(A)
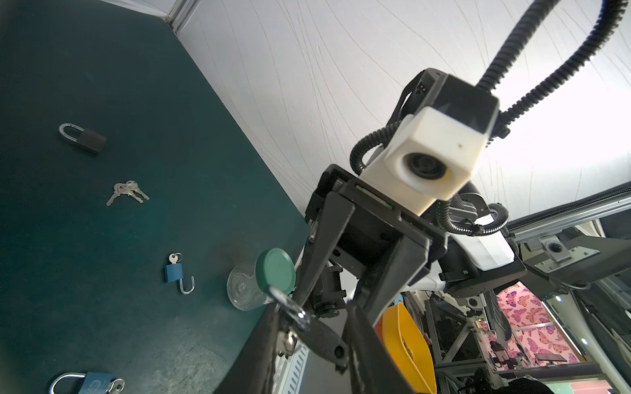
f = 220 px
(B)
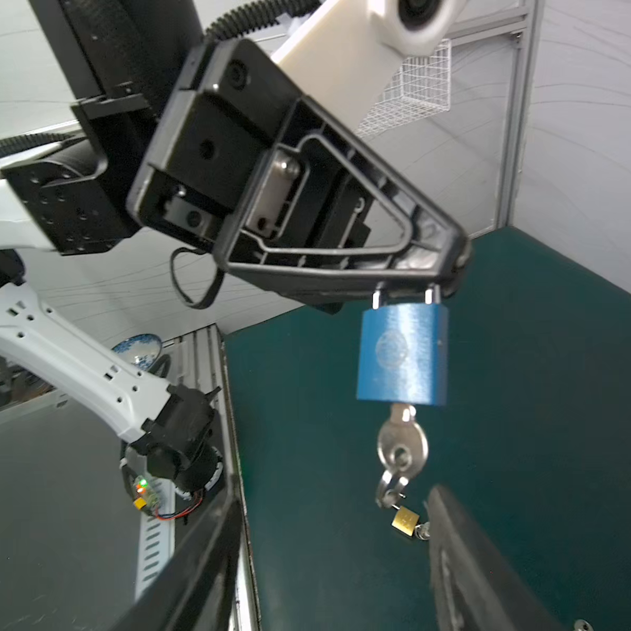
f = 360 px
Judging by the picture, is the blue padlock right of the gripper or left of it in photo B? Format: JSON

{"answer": "right"}

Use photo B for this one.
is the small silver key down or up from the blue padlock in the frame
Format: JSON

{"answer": "down"}

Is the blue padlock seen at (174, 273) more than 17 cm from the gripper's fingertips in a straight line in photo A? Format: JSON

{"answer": true}

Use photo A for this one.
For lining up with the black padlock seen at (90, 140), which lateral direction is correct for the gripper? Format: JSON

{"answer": "left"}

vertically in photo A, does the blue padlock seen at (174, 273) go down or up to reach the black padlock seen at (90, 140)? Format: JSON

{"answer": "up"}

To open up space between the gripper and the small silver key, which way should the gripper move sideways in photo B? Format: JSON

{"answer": "left"}

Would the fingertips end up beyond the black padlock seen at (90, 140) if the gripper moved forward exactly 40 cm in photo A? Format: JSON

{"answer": true}

